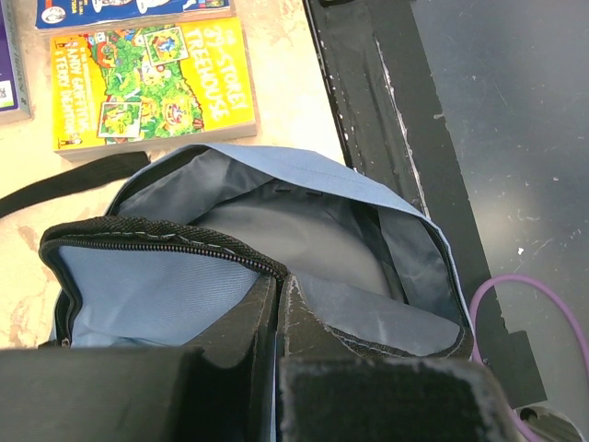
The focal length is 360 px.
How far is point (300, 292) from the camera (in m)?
0.12
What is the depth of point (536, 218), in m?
0.37
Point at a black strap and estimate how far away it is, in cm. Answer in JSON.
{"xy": [113, 168], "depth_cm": 36.6}
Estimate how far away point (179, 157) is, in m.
0.31
